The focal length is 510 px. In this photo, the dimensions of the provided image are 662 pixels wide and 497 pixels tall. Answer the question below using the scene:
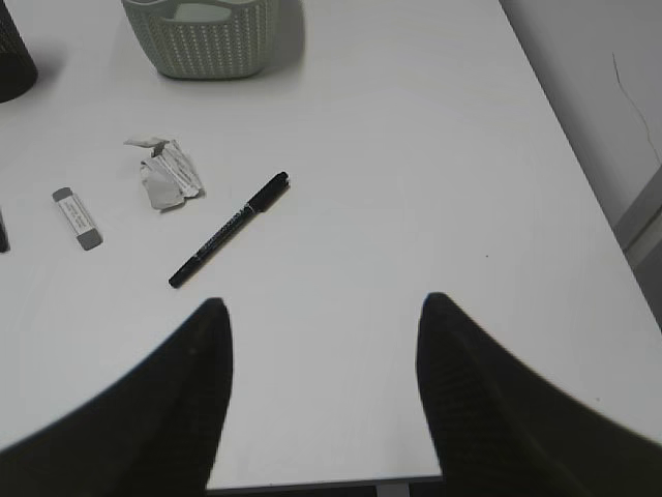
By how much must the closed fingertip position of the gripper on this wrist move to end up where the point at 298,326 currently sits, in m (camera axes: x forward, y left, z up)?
(0.245, 0.024, -0.045)

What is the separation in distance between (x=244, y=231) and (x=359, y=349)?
0.451 feet

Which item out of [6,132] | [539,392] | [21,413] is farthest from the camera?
[6,132]

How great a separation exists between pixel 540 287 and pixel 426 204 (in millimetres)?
113

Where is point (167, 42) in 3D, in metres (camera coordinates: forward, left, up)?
(0.490, 0.159, 0.179)

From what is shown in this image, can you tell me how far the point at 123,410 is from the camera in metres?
0.075

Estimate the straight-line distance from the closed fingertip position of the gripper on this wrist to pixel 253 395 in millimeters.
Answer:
236

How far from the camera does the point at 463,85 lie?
54.0cm

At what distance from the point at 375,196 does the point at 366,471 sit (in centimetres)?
22.2

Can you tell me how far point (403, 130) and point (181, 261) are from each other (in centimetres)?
24.4

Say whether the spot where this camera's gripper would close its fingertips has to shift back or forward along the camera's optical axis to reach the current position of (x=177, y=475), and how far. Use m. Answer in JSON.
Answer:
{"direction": "back", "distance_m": 0.040}

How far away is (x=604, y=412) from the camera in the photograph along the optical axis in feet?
1.094

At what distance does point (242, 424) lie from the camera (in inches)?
12.77

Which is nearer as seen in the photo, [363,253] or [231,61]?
[363,253]

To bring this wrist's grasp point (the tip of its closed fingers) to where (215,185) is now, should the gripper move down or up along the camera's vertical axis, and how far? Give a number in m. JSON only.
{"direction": "up", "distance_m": 0.064}

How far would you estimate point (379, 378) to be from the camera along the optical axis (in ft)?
1.127

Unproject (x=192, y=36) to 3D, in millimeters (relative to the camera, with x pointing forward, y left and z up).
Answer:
(483, 132, 182)

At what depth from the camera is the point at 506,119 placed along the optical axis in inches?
19.98

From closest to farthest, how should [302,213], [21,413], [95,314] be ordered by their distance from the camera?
1. [21,413]
2. [95,314]
3. [302,213]

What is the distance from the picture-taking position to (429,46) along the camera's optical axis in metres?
0.582

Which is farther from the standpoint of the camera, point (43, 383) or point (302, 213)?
point (302, 213)

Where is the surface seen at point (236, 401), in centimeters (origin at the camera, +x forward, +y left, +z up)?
(33.3, 6.3, -11.2)

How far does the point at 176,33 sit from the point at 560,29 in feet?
1.351

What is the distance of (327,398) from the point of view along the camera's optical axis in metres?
0.335

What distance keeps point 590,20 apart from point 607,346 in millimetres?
353

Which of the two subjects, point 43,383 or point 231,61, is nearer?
point 43,383

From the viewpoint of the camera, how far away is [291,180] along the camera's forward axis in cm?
45.3
